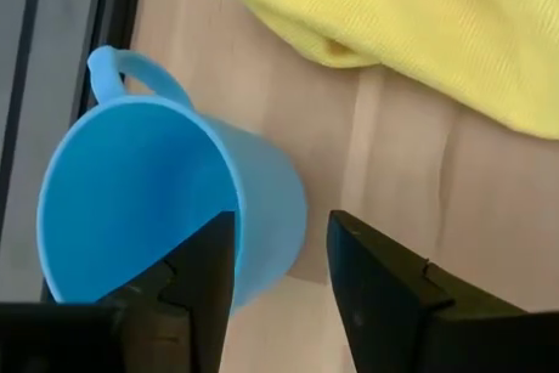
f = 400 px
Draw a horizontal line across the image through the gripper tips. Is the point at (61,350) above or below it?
below
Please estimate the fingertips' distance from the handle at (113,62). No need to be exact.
about 8 centimetres
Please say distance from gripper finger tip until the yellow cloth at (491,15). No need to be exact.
about 12 centimetres
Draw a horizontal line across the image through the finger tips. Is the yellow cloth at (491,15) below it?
no
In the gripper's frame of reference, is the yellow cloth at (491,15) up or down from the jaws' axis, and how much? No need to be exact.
up by 6 centimetres
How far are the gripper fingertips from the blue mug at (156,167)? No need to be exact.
about 10 centimetres
